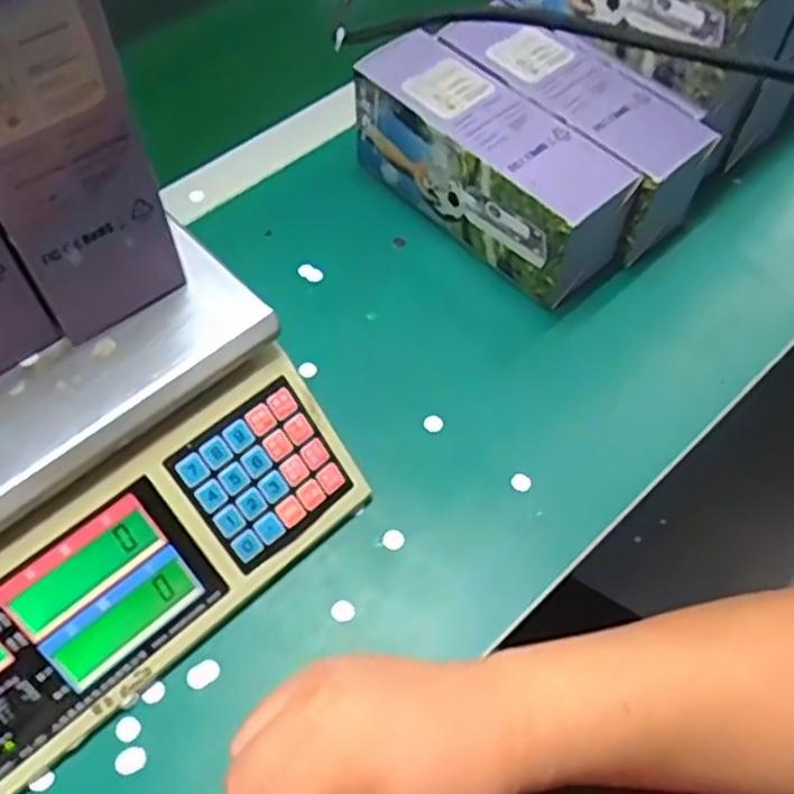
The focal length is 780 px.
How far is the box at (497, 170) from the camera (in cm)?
53.3
